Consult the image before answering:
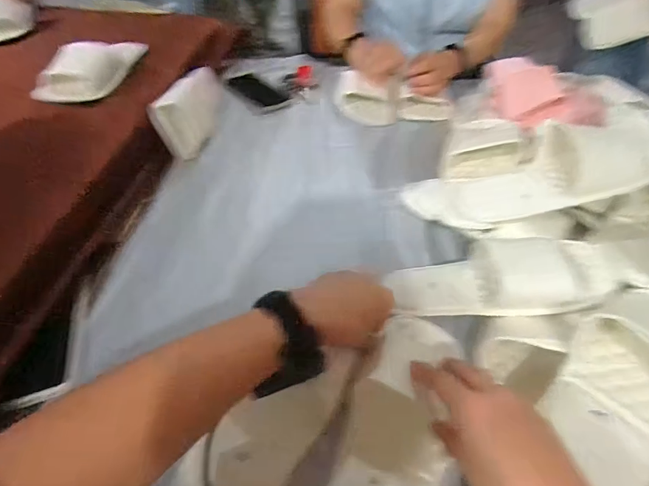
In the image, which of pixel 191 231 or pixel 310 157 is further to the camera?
pixel 310 157

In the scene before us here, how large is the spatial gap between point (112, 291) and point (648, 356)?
54.2cm

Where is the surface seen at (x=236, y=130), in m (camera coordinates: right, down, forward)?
(-0.155, -0.198, 0.734)

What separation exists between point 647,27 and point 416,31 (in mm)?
511

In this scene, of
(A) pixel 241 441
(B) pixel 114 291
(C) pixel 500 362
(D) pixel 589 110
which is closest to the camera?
(A) pixel 241 441

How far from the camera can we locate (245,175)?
661mm

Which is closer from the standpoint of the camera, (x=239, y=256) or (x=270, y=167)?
(x=239, y=256)

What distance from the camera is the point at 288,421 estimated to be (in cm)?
41.7

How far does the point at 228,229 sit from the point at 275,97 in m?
0.374

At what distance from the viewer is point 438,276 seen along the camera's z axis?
509 mm

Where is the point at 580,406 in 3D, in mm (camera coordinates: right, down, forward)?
(219, 141, 374)

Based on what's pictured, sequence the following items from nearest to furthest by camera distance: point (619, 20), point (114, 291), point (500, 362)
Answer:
point (500, 362), point (114, 291), point (619, 20)

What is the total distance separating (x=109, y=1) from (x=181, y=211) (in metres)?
0.952

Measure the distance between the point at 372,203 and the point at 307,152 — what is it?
0.169 metres

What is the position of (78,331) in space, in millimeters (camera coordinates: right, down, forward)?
(-266, 95, 442)

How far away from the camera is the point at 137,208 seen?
56.9 cm

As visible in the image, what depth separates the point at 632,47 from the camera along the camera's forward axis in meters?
1.016

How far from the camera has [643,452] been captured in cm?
34.2

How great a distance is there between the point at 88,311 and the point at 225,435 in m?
0.212

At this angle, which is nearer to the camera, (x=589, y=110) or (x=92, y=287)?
(x=92, y=287)

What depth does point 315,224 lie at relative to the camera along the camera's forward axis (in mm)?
614

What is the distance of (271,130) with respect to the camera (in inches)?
29.51

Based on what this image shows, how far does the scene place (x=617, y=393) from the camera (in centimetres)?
38.3
